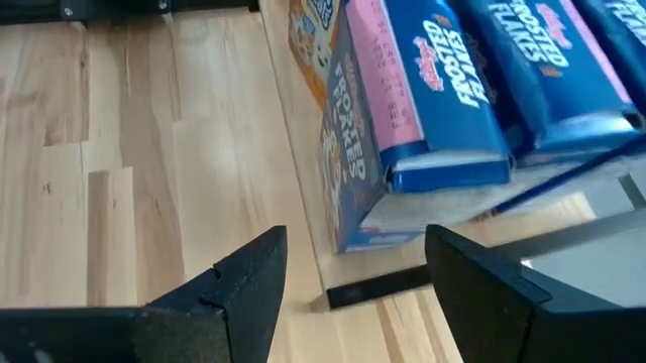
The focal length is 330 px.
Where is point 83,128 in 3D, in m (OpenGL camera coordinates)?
(-0.277, 0.060, -0.365)

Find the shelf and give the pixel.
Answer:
(565, 216)

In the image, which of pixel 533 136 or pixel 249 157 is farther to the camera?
pixel 249 157

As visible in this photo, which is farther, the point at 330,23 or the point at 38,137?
the point at 38,137

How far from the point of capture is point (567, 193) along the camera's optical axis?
0.540ft

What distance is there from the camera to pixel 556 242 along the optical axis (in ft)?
0.61

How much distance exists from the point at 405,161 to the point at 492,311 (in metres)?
0.04

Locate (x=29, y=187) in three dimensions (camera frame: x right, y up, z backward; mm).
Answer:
(-310, -6, -335)

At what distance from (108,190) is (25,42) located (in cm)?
23.2

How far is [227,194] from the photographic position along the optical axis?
356 millimetres

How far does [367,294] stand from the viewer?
16.0cm

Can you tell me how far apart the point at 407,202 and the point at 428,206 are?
1.3 centimetres

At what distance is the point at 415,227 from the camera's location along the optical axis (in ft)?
0.46

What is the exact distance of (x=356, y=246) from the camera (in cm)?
16.6

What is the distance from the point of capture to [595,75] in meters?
0.10

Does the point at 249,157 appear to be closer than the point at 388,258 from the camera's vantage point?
No

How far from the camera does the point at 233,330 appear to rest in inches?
2.48

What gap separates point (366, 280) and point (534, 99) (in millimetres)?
107
